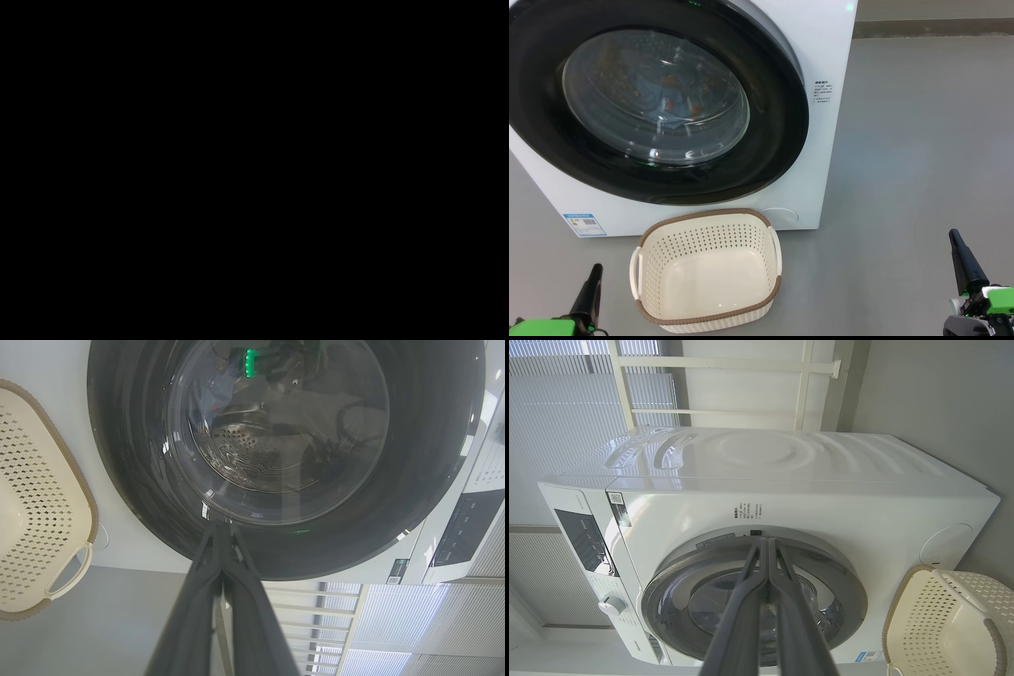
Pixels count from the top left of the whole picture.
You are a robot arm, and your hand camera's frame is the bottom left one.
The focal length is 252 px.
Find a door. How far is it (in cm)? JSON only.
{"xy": [132, 459], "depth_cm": 34.2}
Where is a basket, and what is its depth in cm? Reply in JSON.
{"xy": [3, 455], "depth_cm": 38.6}
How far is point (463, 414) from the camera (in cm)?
25.3
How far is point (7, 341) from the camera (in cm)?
33.2
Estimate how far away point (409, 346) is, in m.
0.249
